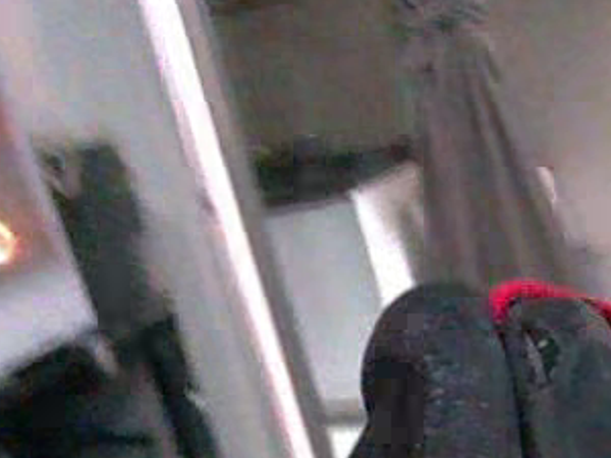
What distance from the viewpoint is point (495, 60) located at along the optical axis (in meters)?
1.201

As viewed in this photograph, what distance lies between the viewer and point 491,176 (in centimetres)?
121.0

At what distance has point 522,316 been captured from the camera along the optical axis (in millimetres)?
83

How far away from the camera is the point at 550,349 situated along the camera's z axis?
0.247 ft

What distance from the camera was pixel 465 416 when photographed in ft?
0.214

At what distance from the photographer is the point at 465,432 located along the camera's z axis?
0.209ft
